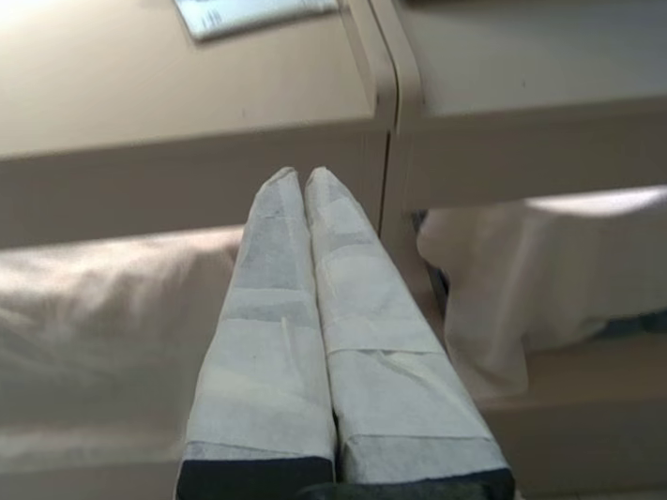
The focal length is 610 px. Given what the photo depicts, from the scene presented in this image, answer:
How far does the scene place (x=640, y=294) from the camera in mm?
787

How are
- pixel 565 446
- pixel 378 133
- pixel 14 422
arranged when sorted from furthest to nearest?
1. pixel 565 446
2. pixel 14 422
3. pixel 378 133

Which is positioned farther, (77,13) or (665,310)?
(665,310)

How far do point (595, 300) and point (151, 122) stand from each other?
597 mm

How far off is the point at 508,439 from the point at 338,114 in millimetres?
638

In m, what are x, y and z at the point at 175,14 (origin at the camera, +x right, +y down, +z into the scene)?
(-0.132, -0.197, 0.487)

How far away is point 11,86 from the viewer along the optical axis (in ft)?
1.391

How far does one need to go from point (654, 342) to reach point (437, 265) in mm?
298

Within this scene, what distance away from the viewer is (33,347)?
0.702 m

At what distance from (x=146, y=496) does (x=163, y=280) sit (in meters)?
0.387

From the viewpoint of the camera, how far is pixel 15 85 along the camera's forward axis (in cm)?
42.4

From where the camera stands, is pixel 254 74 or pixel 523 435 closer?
pixel 254 74

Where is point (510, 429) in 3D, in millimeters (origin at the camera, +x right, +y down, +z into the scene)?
(230, 236, 854)

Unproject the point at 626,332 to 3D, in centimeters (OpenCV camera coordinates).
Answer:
(38.0, 10.7, 86.4)

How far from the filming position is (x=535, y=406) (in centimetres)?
81.2

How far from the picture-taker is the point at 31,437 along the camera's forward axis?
742 mm

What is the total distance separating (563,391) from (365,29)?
0.582 m

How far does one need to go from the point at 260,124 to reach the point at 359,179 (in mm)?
93

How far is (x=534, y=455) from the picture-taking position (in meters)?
0.935

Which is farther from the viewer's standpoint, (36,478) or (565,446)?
(565,446)

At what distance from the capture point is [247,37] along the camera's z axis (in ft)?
1.518

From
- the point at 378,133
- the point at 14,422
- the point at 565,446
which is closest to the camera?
the point at 378,133

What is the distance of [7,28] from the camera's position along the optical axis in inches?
18.85
